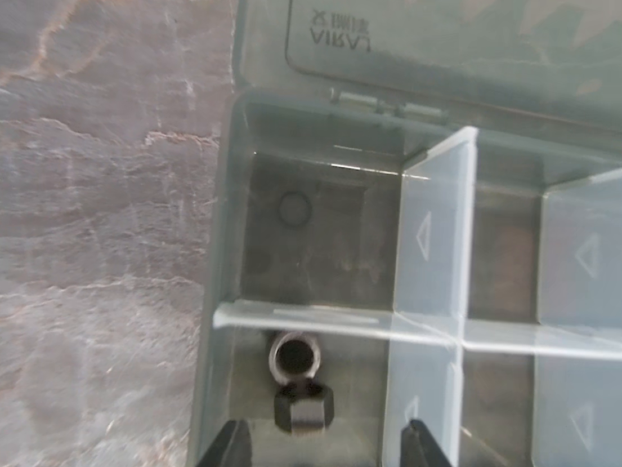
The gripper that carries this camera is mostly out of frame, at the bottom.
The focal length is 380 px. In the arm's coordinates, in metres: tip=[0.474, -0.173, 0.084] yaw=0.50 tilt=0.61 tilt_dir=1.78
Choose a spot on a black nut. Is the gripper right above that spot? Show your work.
Black nut: pixel (304, 411)
Spot straight below the gripper: (291, 389)
Gap right in the image ≈ 0.004 m
Gap up in the image ≈ -0.007 m
Image right, in the arm's axes = (cos(yaw), sin(yaw)) = (cos(0.50), sin(0.50)) = (0.878, 0.479)
Image up, in the arm's axes = (-sin(yaw), cos(yaw)) = (-0.479, 0.878)
Move = gap right * image right + gap up * image up = 0.004 * (0.878, 0.479) + (-0.007) * (-0.479, 0.878) = (0.007, -0.004) m
Goal = tip + move = (0.474, -0.173) + (0.007, -0.004) = (0.481, -0.177) m
Distance to move = sqrt(0.007^2 + (-0.004)^2) = 0.008 m
Lined up (within 0.02 m)? 0.008 < 0.02, so yes
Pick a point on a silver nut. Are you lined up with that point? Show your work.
Silver nut: pixel (295, 359)
Spot straight below the gripper: (291, 389)
Gap right in the image ≈ 0.003 m
Gap up in the image ≈ 0.008 m
Image right, in the arm's axes = (cos(yaw), sin(yaw)) = (cos(0.50), sin(0.50)) = (0.878, 0.479)
Image up, in the arm's axes = (-sin(yaw), cos(yaw)) = (-0.479, 0.878)
Move = gap right * image right + gap up * image up = 0.003 * (0.878, 0.479) + 0.008 * (-0.479, 0.878) = (-0.001, 0.008) m
Goal = tip + move = (0.474, -0.173) + (-0.001, 0.008) = (0.473, -0.165) m
Distance to move = sqrt((-0.001)^2 + 0.008^2) = 0.008 m
Lined up (within 0.02 m)? 0.008 < 0.02, so yes
